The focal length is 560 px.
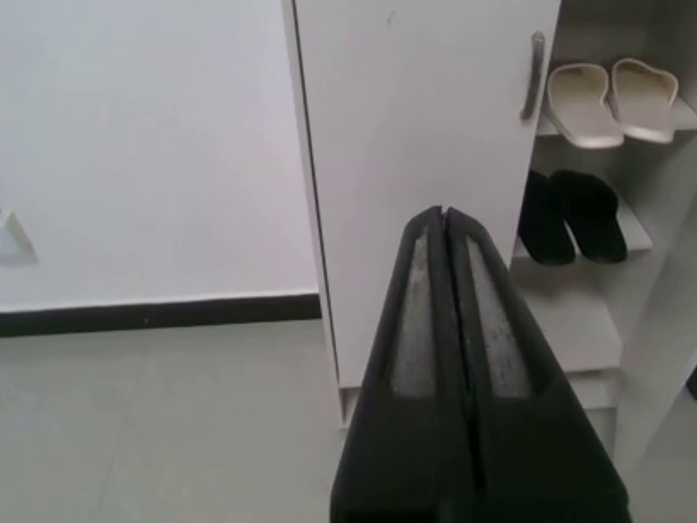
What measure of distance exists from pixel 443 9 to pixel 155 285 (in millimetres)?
926

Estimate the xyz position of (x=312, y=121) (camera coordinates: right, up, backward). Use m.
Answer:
(-0.041, 0.161, -0.643)

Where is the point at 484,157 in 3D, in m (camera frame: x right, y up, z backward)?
(0.172, 0.133, -0.693)

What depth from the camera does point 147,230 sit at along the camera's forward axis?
3.798ft

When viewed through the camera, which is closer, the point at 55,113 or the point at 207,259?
the point at 55,113

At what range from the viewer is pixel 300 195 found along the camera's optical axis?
3.560 feet

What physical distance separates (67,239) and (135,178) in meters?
0.223

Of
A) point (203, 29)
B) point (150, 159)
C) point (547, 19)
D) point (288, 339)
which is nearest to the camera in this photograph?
point (547, 19)

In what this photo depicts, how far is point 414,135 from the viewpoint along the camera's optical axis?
666 mm

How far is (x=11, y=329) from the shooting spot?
4.345 feet

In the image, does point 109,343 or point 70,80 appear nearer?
point 70,80

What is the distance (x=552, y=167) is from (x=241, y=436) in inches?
32.54

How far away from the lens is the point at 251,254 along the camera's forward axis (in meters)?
1.208

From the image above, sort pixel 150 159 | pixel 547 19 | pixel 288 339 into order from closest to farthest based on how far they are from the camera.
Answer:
pixel 547 19 → pixel 150 159 → pixel 288 339

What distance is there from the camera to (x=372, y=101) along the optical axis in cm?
63.1

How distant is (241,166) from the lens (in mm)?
1055

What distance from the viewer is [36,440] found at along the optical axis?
1178mm

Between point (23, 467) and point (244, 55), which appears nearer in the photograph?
point (244, 55)

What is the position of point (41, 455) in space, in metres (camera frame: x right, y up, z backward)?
(-0.602, -0.382, -1.156)

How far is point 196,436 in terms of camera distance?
1.161 m

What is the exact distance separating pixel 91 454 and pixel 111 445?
0.126ft

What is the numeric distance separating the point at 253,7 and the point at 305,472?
838mm

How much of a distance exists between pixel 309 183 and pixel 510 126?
256mm
